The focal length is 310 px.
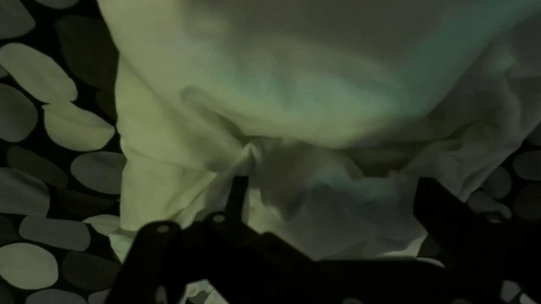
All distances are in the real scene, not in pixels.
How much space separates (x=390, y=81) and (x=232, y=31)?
68 millimetres

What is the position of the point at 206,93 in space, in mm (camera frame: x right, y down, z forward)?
(-29, -26, 135)

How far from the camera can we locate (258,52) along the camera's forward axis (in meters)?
0.127

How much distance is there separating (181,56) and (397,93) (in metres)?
0.091

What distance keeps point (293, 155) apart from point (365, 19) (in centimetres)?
6.8

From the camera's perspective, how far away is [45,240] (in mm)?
255

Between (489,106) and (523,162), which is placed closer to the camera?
(489,106)

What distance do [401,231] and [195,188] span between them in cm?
11.3

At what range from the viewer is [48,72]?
18.2 centimetres

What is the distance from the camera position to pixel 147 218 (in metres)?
0.193

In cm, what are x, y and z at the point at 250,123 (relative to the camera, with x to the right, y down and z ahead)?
(-1.1, -1.4, 14.4)

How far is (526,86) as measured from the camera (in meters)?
0.145

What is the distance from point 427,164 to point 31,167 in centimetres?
25.3

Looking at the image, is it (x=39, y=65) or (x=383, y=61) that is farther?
(x=39, y=65)

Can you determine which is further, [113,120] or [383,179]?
[113,120]

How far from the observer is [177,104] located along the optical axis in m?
0.143

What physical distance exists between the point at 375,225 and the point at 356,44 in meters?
0.091

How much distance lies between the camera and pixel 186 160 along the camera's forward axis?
0.525ft

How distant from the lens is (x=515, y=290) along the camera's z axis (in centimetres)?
24.6

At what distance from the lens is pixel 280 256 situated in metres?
0.088

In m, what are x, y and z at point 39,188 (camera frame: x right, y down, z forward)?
(-0.171, 0.026, 0.227)
